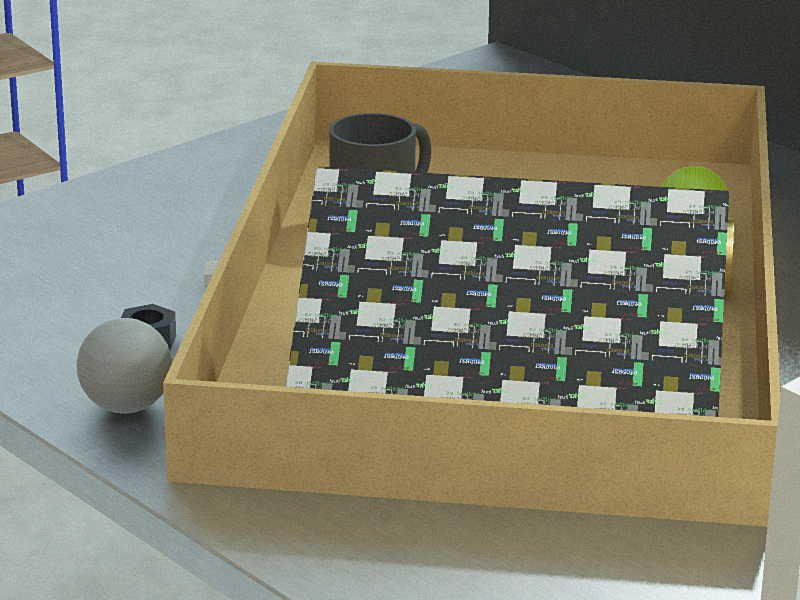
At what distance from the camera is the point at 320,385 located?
4.940 ft

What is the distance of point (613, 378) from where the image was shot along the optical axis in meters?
1.494

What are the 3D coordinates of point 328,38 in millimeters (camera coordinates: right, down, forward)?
(-132, -484, 4158)

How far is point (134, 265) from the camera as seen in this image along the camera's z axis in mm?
1796

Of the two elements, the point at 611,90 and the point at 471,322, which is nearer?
the point at 471,322

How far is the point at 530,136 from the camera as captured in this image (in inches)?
78.66

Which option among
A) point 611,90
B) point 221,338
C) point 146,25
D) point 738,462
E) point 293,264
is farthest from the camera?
point 146,25

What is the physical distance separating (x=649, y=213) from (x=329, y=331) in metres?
0.235

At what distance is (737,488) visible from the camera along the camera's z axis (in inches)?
57.02

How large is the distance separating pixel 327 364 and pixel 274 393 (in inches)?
2.52

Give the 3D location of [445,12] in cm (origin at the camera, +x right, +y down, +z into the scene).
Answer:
(8.7, -54.9, 429.3)

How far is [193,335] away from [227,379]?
0.333 ft

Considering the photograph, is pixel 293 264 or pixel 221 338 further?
pixel 293 264

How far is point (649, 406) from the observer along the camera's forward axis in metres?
1.483

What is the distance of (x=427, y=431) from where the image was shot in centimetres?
145.8

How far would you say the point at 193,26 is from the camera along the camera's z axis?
4.209m

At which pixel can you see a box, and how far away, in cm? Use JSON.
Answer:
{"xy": [513, 291], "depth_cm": 152.7}

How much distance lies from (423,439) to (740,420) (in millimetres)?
204
